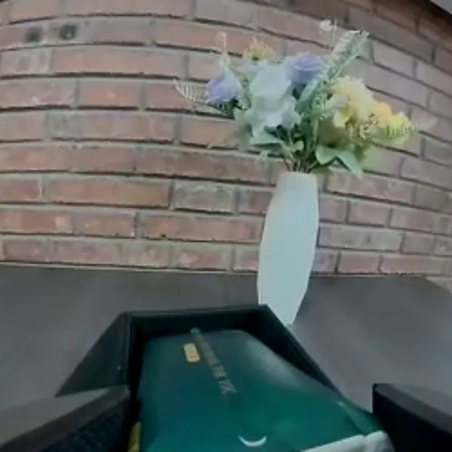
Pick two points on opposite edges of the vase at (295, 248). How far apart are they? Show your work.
Real size ≈ 7.4 cm
Edge pixels: (260, 241), (315, 252)
Apparent size = √((315 − 260)² + (252 − 241)²) = 56 px
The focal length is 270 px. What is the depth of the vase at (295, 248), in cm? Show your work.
Distance from the camera = focal length × real size ÷ apparent size = 270 × 7.4 ÷ 56 = 35.7 cm
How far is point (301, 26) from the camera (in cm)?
41.3
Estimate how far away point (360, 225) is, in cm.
57.5
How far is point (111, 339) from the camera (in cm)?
14.9
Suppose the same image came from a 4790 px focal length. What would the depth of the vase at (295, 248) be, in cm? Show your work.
Distance from the camera = focal length × real size ÷ apparent size = 4790 × 7.4 ÷ 56 = 633.0 cm
